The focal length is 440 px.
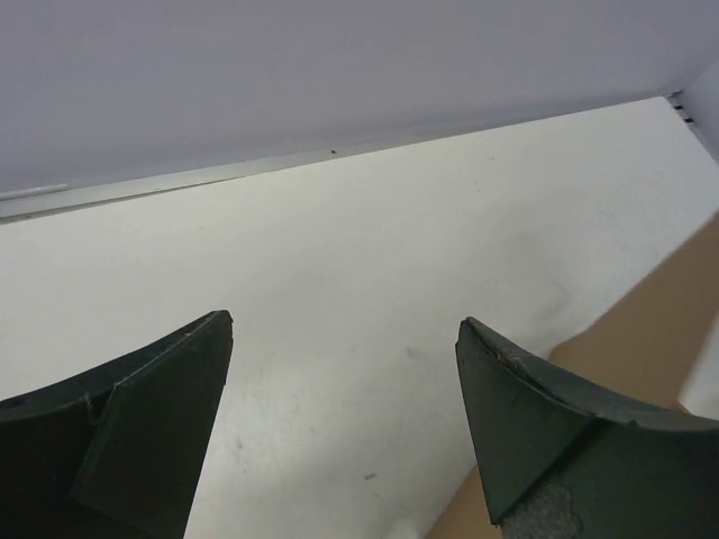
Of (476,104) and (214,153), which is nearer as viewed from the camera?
(214,153)

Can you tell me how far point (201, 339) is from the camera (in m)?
0.12

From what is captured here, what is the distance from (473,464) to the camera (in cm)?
43.1

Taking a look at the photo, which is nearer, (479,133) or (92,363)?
(92,363)

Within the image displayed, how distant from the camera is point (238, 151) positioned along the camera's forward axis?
0.53 m

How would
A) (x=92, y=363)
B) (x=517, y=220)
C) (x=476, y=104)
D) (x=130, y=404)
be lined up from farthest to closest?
(x=476, y=104) → (x=517, y=220) → (x=92, y=363) → (x=130, y=404)

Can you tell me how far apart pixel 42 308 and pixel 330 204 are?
0.31 meters

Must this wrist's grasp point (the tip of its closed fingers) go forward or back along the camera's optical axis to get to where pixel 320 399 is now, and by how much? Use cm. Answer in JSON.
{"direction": "forward", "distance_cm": 28.0}

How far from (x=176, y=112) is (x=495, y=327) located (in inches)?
16.15

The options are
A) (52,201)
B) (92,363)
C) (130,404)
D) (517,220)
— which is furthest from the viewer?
(517,220)

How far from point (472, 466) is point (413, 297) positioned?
7.16 inches

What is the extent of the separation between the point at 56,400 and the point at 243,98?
1.443 ft

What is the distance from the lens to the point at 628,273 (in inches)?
22.29

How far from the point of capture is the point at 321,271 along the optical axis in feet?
1.59

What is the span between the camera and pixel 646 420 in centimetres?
6.5

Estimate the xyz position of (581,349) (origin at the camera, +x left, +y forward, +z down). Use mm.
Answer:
(-215, 421, 72)

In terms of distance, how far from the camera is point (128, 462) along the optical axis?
0.278 ft

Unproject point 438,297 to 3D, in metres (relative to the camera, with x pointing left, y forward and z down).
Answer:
(-0.092, 0.499, 0.025)

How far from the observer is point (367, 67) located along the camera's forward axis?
478 millimetres

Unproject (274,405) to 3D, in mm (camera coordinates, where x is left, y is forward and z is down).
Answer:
(78, 418, 125)

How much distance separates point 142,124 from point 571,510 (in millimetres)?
488

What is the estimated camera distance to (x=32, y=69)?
353 mm

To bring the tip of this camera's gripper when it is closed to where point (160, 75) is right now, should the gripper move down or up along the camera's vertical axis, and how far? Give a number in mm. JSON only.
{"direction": "up", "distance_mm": 198}

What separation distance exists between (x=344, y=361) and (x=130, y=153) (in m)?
0.32

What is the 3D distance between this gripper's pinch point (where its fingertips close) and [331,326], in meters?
0.32

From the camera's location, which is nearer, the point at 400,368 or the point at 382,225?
the point at 400,368

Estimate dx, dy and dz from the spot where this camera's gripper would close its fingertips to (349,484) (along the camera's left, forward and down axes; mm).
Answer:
(2, 253, 175)
